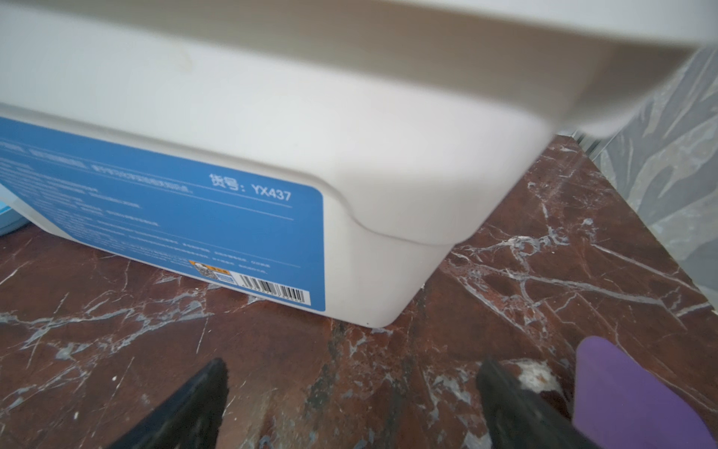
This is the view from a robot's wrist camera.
What is the depth value of point (618, 343)? Tell me briefly.
From the viewpoint of this photo, point (618, 343) is 18.3 cm away.
I'm checking: the white bin located at (350, 155) further than 10 cm from the camera? Yes or no?
no
Which is nearer in depth, point (594, 361) or point (226, 388)? Tell me briefly.
Of point (594, 361) and point (226, 388), the one in front from the camera's view is point (226, 388).
How far back from the lens is point (74, 82)? Tell me briefly.
In this image, the depth of point (74, 82) is roughly 6.8 cm.
I want to know how far point (226, 388) is from the white bin located at (350, 155). Tell me briefly.
The real-world distance between point (226, 388) and the white bin located at (350, 155) is approximately 9.2 cm.
Range to point (108, 95)? Tell me briefly.
In camera coordinates, point (108, 95) has a depth of 6.9 cm.
